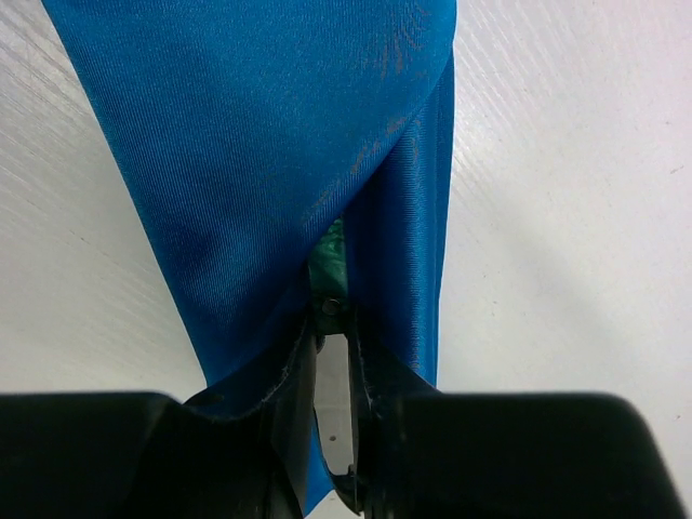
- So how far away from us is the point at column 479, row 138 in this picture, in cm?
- 13.7 centimetres from the camera.
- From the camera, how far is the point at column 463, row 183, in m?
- 0.144 metres.
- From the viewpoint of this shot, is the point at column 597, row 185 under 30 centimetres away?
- yes
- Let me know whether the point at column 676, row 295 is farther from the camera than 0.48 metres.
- no
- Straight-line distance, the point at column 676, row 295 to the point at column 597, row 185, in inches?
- Somewhere around 3.4 inches.
